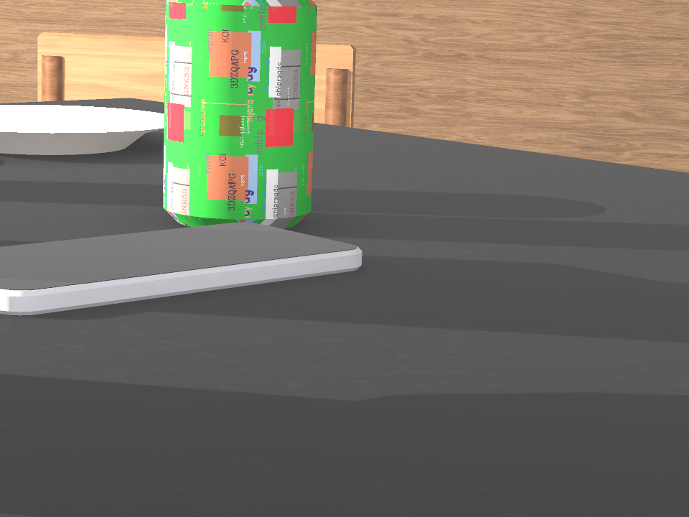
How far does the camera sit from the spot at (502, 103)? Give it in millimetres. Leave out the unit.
2968
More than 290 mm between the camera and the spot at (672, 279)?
Yes.
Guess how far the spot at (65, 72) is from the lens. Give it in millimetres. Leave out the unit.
2127
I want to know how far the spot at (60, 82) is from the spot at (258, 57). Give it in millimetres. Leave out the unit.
1500
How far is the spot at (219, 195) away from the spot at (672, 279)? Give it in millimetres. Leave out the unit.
193
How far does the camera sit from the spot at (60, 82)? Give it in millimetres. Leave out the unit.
2126
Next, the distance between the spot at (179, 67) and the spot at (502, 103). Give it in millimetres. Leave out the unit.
2324
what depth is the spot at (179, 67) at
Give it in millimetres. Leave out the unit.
682
